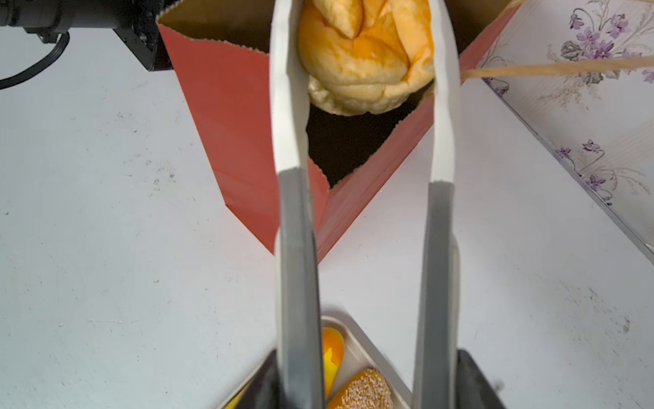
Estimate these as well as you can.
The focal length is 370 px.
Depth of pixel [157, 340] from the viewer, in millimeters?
364 mm

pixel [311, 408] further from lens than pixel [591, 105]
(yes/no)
No

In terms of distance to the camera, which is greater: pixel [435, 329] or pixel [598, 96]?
Pixel [598, 96]

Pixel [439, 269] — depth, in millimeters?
92 mm

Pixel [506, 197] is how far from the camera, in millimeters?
459 mm

